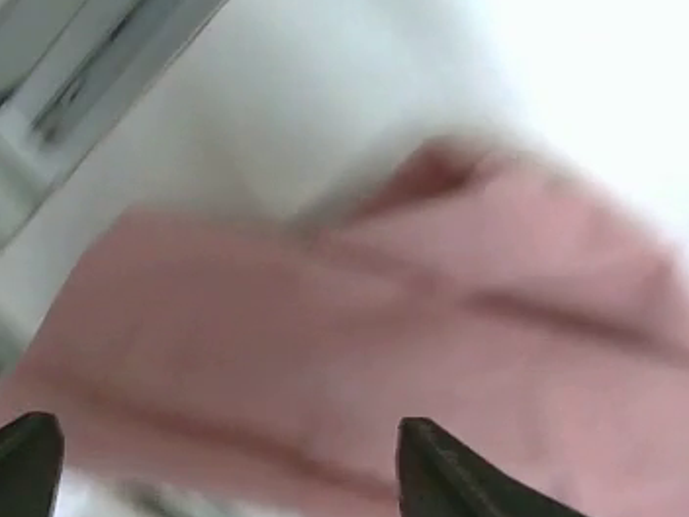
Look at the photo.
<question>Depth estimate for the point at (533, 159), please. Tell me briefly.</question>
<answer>Estimated at 20.7 centimeters.</answer>
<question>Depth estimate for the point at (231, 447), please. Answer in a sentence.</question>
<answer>Its depth is about 20.6 centimeters.</answer>
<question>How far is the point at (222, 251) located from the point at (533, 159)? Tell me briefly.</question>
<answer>Looks like 8.5 centimeters.</answer>
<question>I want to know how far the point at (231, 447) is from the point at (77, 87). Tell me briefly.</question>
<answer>Approximately 11.5 centimeters.</answer>
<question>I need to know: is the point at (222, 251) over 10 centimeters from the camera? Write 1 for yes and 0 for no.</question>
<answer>1</answer>
